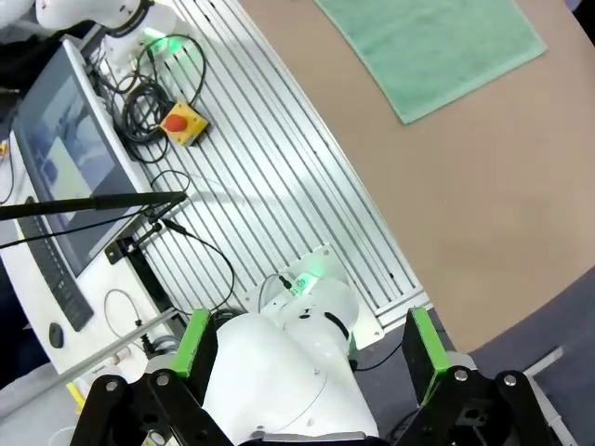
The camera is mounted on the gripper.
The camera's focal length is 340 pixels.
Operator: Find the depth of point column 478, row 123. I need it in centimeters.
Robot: 49.3 cm.
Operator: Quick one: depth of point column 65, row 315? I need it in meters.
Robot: 0.828 m.
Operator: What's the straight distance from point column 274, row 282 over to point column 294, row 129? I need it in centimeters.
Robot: 33.2 cm.
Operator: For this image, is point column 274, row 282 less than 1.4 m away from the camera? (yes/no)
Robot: Yes.
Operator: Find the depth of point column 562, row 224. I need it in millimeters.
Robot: 481 mm.
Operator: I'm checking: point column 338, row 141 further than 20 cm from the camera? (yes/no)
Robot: Yes.
